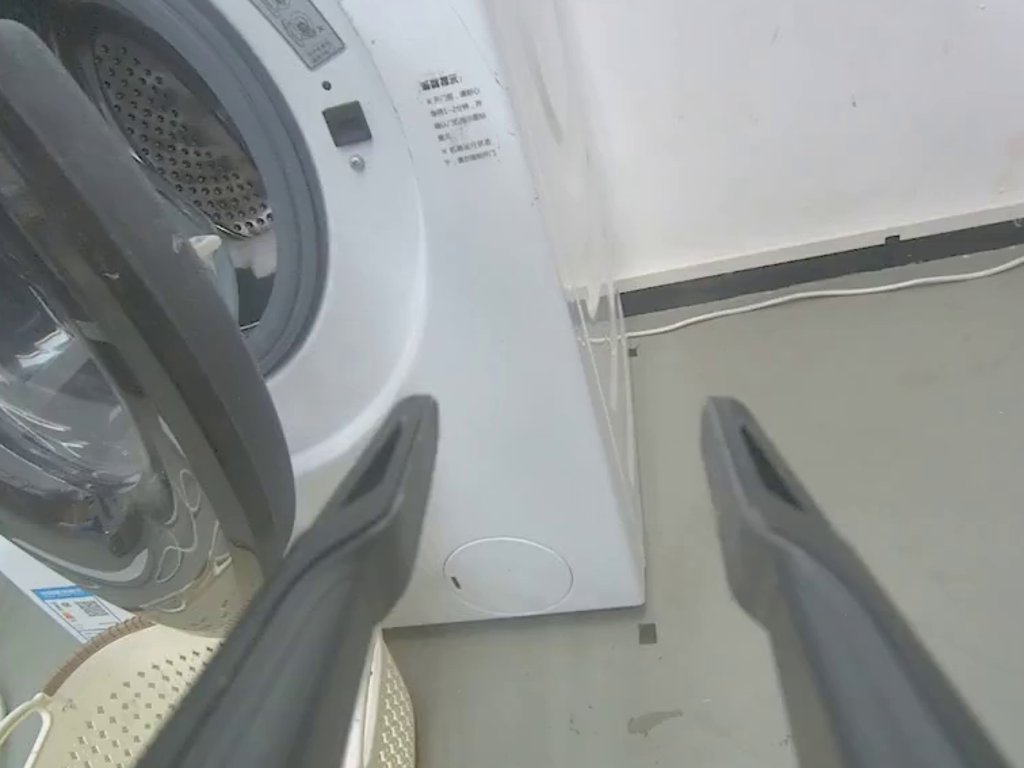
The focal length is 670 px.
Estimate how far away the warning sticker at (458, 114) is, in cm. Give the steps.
Physical size: about 4.5 cm
Opposite edges: (445, 74), (474, 161)
Size in pixels = sqrt((474 - 445)^2 + (161 - 74)^2) = 92 px
Distance from the camera = focal length * physical size / size in pixels = 670 * 4.5 / 92 = 32.8 cm
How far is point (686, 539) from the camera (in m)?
0.680
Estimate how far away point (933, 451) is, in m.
0.685
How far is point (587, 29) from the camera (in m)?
0.804
